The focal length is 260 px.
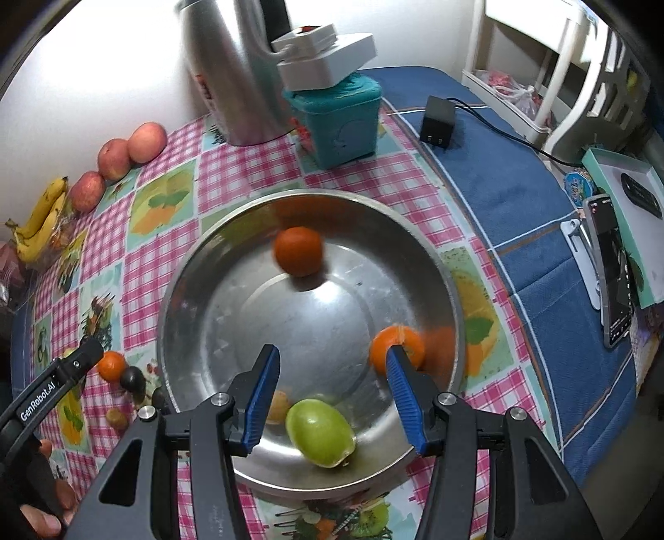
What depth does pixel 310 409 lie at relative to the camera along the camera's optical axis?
0.492 ft

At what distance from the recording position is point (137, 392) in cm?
17.8

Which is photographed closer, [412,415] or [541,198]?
[412,415]

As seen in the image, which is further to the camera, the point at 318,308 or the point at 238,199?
the point at 238,199

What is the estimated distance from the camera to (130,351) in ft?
0.672

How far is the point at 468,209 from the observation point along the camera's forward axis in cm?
22.1

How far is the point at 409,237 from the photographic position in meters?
0.182

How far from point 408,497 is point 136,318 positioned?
307mm

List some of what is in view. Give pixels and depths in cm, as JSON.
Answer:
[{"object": "steel bowl", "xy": [194, 290], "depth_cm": 20.0}, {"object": "rolling orange", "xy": [298, 251], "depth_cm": 18.5}, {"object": "green fruit", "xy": [321, 432], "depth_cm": 13.8}]

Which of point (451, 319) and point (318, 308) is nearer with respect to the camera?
point (451, 319)

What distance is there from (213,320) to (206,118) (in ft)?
1.189

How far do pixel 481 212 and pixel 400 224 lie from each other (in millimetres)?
111

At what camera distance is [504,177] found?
0.762 ft

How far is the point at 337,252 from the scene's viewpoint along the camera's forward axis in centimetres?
21.5

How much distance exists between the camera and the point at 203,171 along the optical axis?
0.275 m

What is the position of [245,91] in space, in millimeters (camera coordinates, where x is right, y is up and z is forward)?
(-96, 218, 212)

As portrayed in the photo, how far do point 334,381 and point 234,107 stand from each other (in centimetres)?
30.7

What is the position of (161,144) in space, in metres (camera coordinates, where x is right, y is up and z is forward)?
(-0.280, 0.233, 0.303)
